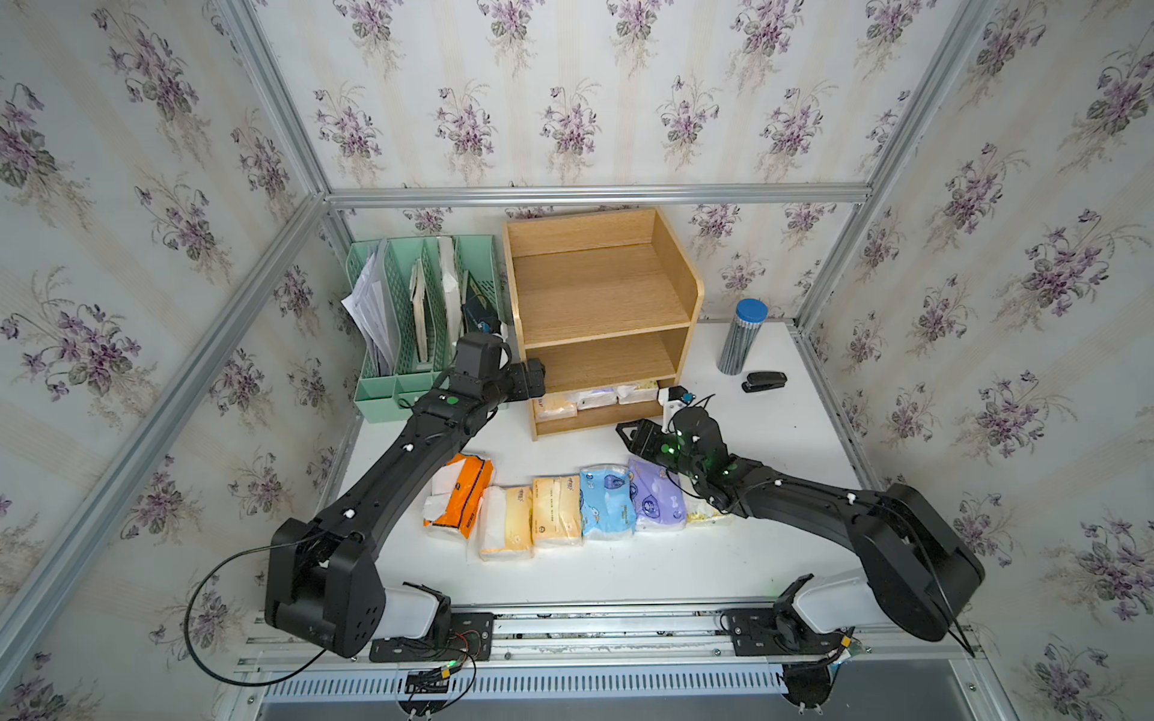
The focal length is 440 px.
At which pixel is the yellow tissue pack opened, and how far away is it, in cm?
(507, 519), 82.6 cm
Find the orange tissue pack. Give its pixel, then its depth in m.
(470, 480), 0.857 m
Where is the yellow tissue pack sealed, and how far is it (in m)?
(558, 498), 0.850 m
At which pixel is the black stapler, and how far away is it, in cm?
(757, 380), 106.2 cm
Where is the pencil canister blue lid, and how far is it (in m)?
(750, 313), 0.974 m
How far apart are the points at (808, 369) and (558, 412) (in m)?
0.677
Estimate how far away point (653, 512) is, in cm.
85.1
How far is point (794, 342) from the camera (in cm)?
120.8
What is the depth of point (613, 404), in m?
1.024
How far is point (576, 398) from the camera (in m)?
0.991
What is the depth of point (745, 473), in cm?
64.2
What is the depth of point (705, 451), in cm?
66.8
